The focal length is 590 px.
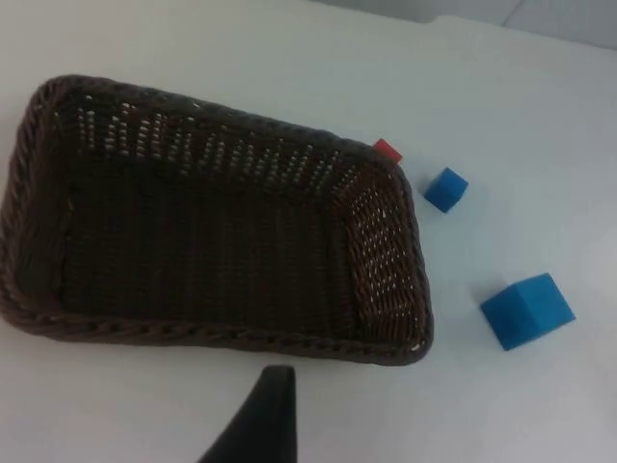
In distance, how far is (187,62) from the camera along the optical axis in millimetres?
564

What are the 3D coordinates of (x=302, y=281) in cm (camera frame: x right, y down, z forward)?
(-0.8, 3.2, 48.1)

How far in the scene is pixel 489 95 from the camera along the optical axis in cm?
75.4

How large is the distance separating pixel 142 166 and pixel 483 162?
39.0 cm

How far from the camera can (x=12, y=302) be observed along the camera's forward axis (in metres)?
0.325

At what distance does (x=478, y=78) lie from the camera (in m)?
0.764

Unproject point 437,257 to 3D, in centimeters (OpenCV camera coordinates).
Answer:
(12.0, 1.4, 56.9)

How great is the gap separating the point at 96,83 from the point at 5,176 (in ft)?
0.308

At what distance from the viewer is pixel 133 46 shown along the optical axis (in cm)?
54.4

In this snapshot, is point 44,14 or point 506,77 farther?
point 506,77

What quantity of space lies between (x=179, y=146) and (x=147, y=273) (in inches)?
4.10

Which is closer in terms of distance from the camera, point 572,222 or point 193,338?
point 193,338

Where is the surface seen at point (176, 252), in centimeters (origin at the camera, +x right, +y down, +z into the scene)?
(-10.2, 0.8, 44.8)

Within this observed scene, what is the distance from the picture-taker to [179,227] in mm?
460

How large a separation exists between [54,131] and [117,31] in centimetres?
18.3

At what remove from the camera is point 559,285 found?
0.621 meters

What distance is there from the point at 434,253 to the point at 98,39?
1.197ft

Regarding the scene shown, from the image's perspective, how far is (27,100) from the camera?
468 mm

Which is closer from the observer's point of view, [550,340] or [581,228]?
[550,340]

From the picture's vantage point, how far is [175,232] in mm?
456

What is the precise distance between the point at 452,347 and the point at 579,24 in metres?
0.637

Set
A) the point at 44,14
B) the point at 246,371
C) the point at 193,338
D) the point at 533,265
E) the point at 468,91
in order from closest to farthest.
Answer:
the point at 193,338 → the point at 246,371 → the point at 44,14 → the point at 533,265 → the point at 468,91

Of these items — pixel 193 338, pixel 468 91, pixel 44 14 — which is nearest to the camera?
pixel 193 338
